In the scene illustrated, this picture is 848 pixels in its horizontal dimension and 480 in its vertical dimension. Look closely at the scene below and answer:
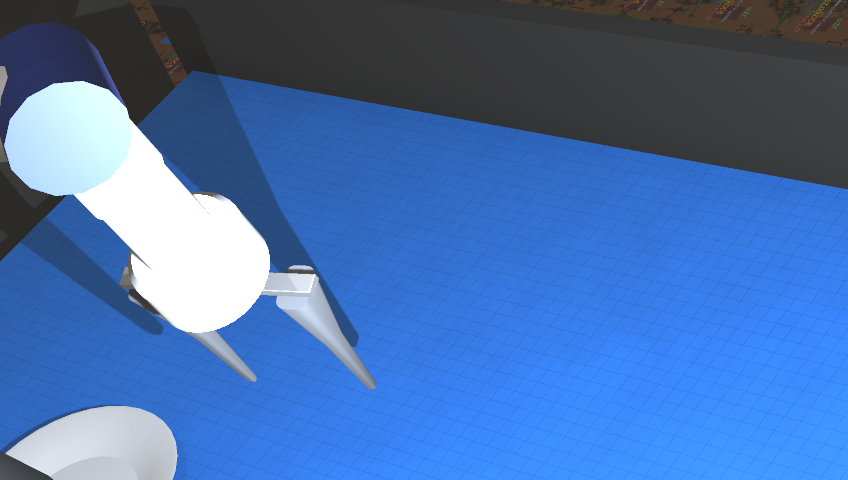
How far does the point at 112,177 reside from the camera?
110.3 centimetres

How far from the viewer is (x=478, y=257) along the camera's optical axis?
5.975ft

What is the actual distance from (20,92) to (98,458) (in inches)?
30.80

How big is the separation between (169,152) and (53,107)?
3.464 ft

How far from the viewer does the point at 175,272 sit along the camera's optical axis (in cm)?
117.9

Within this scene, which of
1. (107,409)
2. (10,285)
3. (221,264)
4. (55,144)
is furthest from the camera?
(10,285)

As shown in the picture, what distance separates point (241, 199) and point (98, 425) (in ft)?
0.938

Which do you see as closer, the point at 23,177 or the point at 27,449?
the point at 23,177

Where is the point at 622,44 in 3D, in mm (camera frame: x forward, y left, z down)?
(1769, -154, -152)

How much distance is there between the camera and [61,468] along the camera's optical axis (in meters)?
1.799

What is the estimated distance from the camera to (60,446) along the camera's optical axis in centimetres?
180.8

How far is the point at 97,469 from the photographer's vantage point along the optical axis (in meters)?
1.782

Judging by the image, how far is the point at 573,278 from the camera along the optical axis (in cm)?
175.9

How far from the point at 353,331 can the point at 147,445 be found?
0.607 ft

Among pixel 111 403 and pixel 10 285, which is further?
pixel 10 285

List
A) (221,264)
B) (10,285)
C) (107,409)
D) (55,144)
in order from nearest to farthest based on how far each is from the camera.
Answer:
(55,144)
(221,264)
(107,409)
(10,285)

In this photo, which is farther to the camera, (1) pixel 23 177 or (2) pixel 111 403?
(2) pixel 111 403

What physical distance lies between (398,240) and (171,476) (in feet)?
0.959

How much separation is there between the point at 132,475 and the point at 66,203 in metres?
0.415

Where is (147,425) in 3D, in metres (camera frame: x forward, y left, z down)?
(1.780, 0.216, 0.145)

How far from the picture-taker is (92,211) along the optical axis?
3.706ft

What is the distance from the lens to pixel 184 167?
207.5cm

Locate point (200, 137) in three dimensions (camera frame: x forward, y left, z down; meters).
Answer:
(2.104, 0.207, -0.095)
